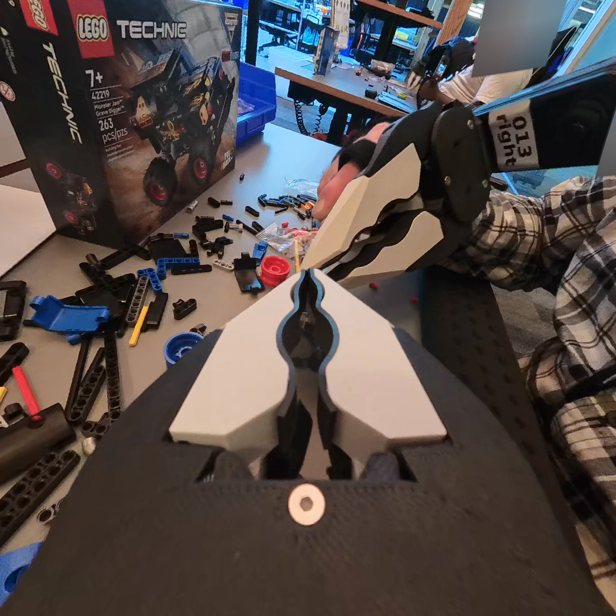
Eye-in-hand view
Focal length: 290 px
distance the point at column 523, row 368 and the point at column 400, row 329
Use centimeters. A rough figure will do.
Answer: 32 centimeters
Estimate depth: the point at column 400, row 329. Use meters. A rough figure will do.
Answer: 0.09 meters
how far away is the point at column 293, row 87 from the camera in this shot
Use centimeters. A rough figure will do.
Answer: 156 centimeters
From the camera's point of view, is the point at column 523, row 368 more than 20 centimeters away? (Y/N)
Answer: Y
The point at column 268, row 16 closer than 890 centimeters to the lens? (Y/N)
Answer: Y
